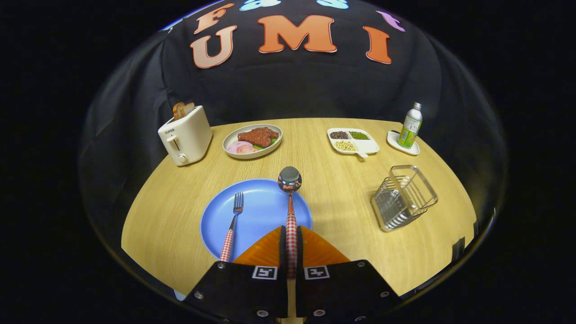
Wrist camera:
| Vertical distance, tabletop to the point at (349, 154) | 0 cm |
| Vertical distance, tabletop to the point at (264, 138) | 3 cm |
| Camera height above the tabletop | 26 cm |
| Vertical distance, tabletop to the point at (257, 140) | 2 cm |
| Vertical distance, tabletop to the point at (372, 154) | 0 cm |
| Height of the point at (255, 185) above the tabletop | 2 cm |
